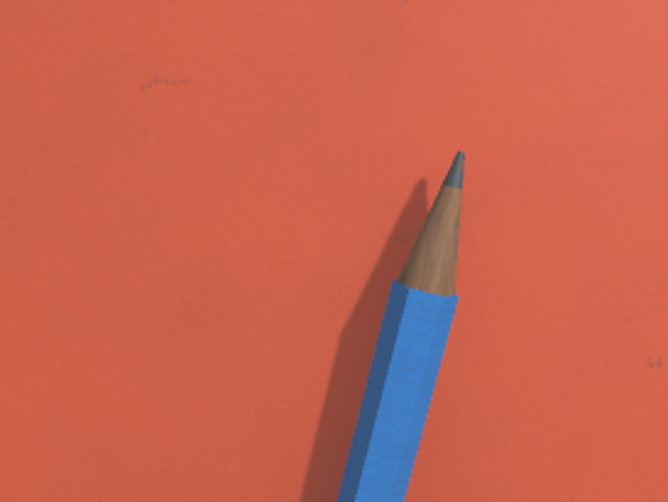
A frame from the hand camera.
- the point at (424, 182) camera depth: 13.3 centimeters
- the point at (324, 388) z-depth: 13.7 centimeters
- distance from camera to the point at (302, 30): 13.2 centimeters
- distance camera to the point at (610, 118): 13.0 centimeters
- the point at (549, 18) camera depth: 12.9 centimeters
- the point at (302, 30) → the point at (424, 182) length: 2.5 centimeters
